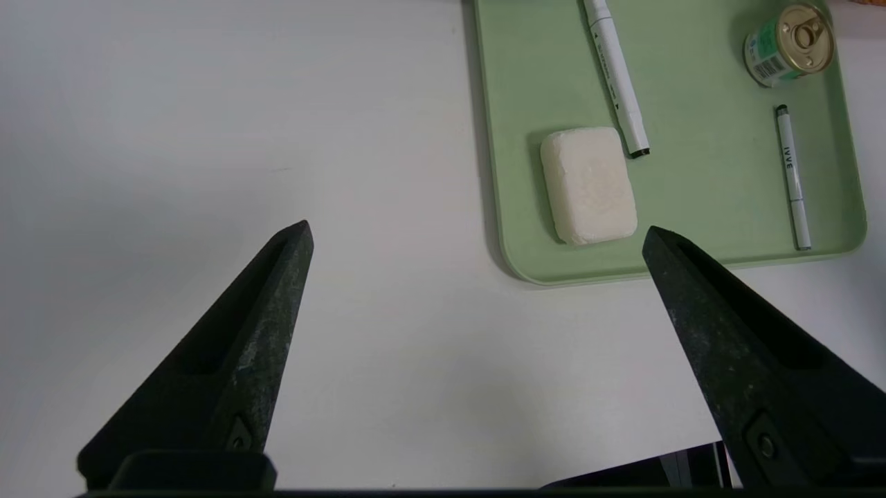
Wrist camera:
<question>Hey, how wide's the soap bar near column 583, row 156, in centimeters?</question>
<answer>Around 6.2 cm</answer>
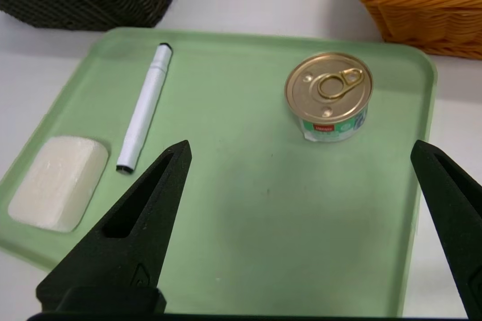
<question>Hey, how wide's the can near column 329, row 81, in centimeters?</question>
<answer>Around 6.4 cm</answer>
